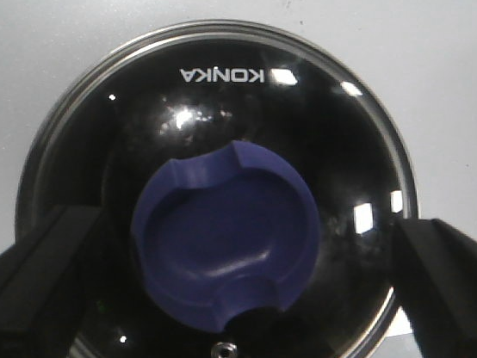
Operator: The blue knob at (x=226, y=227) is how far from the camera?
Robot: 13.9cm
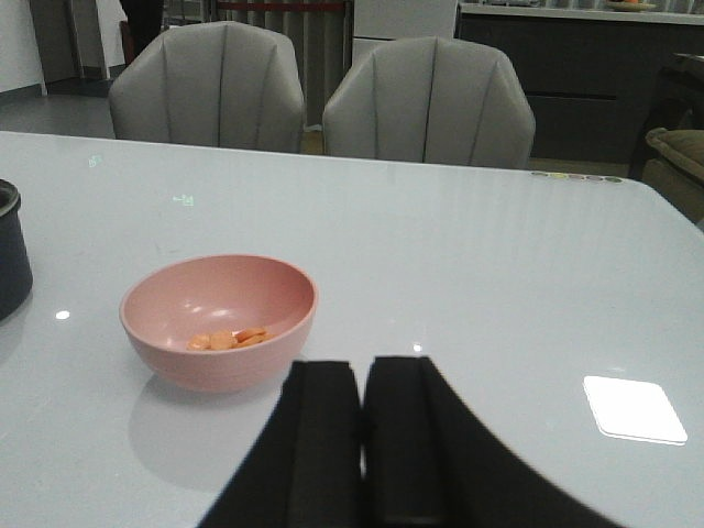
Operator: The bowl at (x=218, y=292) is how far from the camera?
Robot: 44.0cm
